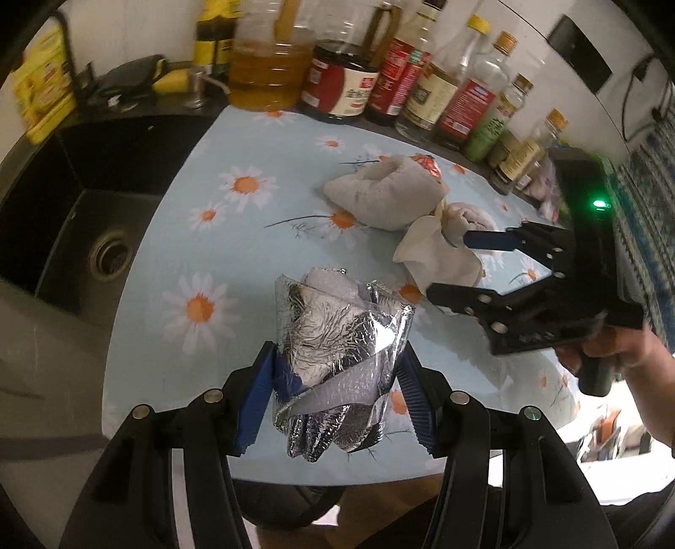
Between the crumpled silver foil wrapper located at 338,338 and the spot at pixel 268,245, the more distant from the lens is the spot at pixel 268,245.
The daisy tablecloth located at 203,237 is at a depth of 206 millimeters.
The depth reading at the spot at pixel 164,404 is 143 millimeters.
